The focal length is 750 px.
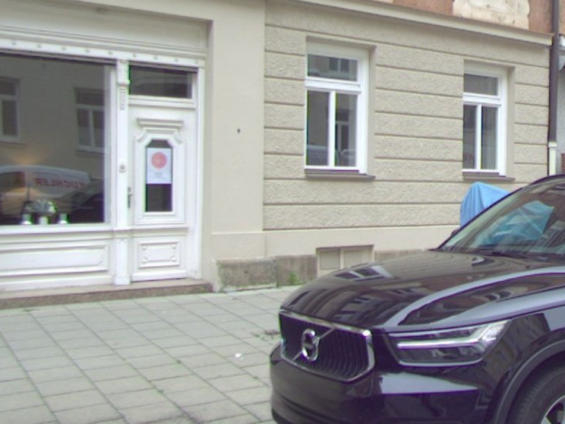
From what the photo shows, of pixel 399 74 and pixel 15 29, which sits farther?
pixel 399 74

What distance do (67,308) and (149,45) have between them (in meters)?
3.09

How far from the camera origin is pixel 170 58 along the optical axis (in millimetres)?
9644

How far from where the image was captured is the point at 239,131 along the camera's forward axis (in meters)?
9.81

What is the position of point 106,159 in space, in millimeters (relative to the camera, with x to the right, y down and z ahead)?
(-2064, -615, 9829)

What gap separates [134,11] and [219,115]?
150 cm

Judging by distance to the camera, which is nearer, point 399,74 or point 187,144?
point 187,144

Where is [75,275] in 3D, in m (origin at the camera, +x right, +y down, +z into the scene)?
(-2.30, 0.69, 9.43)

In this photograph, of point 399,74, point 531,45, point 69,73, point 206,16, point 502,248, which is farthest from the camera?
point 69,73

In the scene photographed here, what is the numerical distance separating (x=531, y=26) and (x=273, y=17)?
4.72 metres

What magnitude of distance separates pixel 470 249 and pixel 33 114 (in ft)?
37.4

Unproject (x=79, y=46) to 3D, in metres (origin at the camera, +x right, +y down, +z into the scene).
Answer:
(-2.24, -1.82, 9.22)

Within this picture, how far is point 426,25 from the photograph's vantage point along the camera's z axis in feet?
36.1

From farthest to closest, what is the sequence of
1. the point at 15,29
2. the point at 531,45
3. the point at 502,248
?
the point at 531,45, the point at 15,29, the point at 502,248

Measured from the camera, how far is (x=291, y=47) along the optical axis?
1007 centimetres

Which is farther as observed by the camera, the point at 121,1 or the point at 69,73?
the point at 69,73

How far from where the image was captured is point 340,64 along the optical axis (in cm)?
1311

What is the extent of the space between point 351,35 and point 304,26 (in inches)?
29.5

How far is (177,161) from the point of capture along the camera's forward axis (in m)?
9.89

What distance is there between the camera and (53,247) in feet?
30.6

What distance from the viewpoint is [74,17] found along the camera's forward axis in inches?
362

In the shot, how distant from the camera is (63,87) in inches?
565

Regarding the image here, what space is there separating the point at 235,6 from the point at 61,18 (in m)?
1.98
